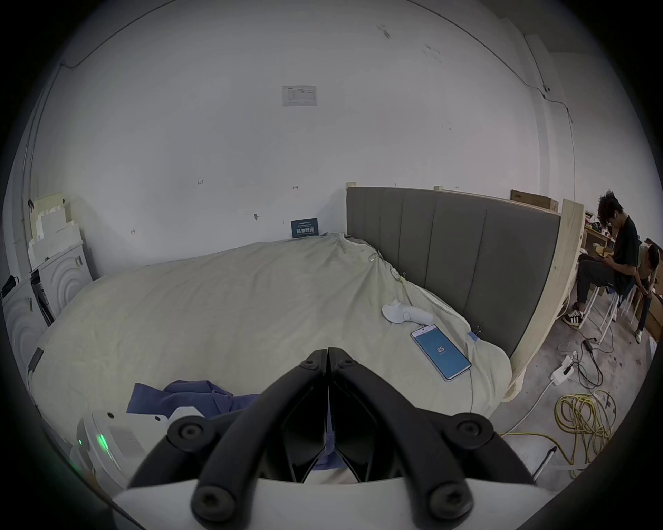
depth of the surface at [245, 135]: 959mm
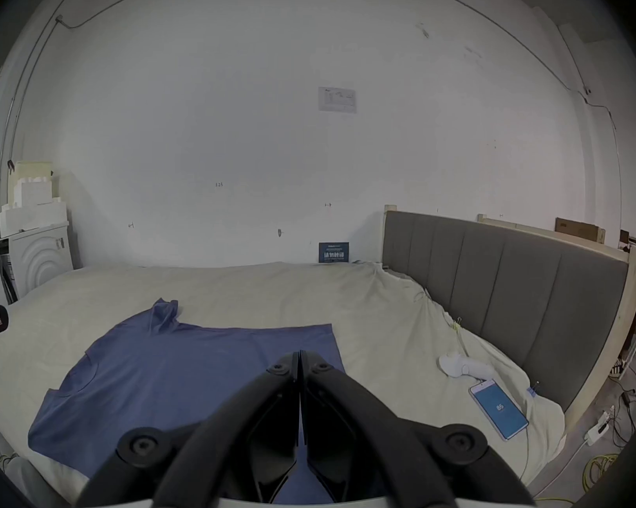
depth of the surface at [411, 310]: 647mm
